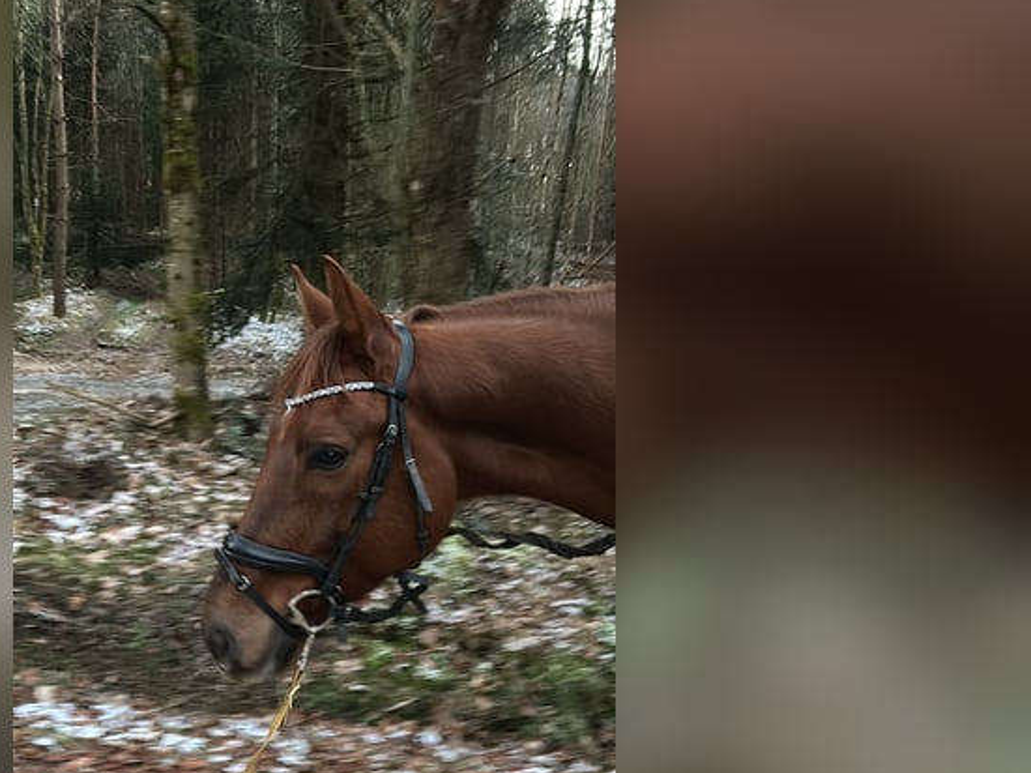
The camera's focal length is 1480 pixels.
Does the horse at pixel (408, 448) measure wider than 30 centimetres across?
Yep

